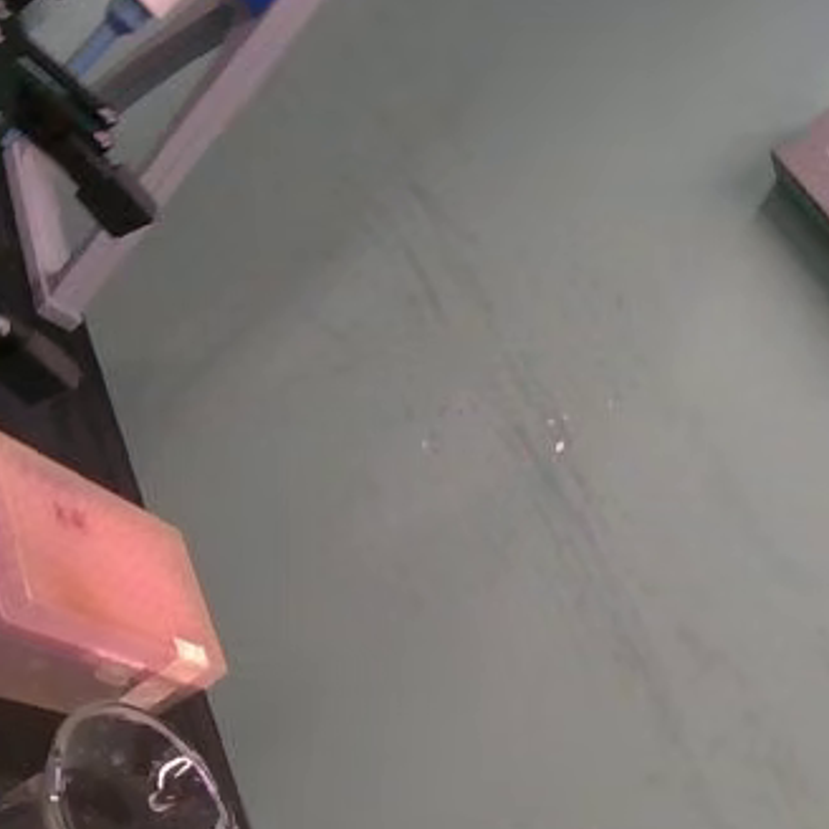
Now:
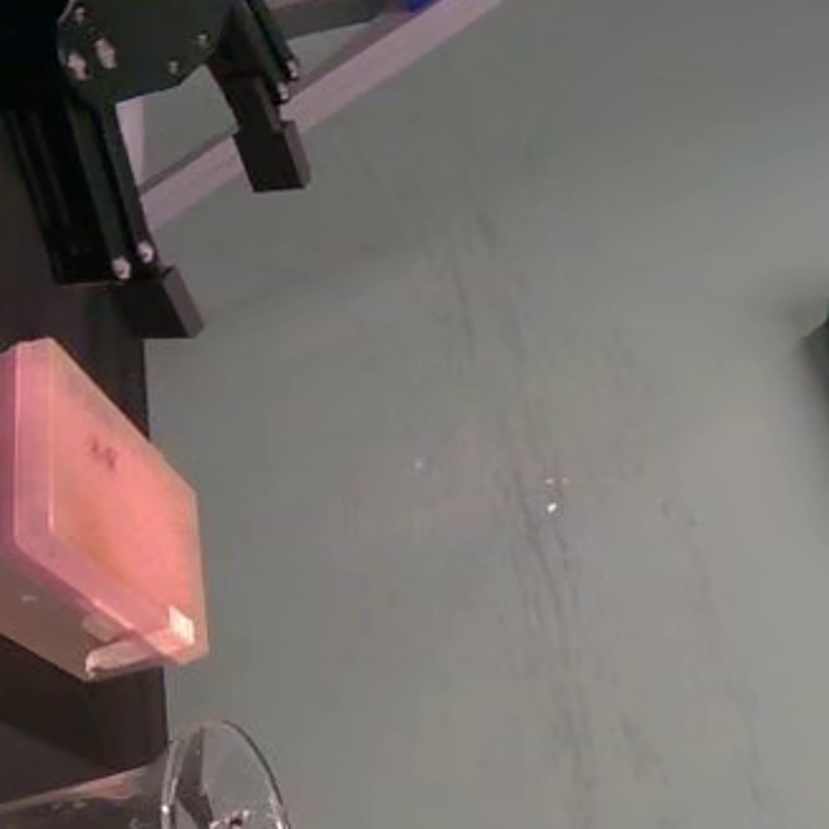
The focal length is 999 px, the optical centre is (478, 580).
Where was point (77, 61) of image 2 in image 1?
out of view
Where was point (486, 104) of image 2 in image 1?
[392, 79]
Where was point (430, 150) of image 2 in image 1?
[352, 140]
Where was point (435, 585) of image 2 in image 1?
[470, 552]
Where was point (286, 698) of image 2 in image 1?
[362, 699]
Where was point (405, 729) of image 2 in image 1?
[479, 696]
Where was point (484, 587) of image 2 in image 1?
[515, 541]
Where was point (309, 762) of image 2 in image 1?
[399, 751]
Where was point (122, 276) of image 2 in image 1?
out of view
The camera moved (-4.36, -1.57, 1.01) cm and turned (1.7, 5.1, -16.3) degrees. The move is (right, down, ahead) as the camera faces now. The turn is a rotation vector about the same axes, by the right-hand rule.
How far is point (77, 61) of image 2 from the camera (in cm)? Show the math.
Same point in image 1: out of view, so can't triangulate
Depth by eye ≈ 20.7 cm
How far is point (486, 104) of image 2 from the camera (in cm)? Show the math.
Same point in image 1: (392, 79)
Lens distortion: small
With the camera's turn undone = (392, 79) rotated by (-1.7, -5.1, 16.3) degrees = (444, 96)
Disparity in x = 444 - 486 = -42 px
Pixels from centre = 444 - 478 = -34 px
Depth = (focal length × move right - pixels from centre × move ahead) / disparity = (999 × (-4.36) - (-34) × 1.01) / (-42) = (-4355.64 - (-34.34)) / (-42) = -4321.3 / (-42) = 102.9 cm
